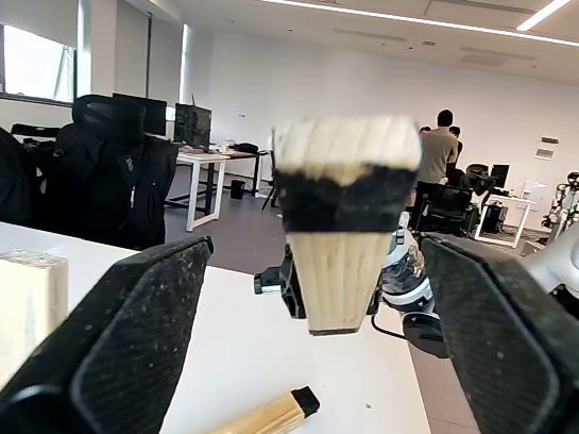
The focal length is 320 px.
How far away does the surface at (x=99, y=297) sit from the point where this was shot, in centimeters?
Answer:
6cm
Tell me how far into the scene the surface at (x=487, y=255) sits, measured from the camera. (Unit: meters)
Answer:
0.07m
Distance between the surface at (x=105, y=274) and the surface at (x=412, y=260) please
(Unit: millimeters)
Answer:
325mm
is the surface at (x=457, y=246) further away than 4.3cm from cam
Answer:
yep
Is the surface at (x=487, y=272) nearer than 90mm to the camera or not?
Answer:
yep
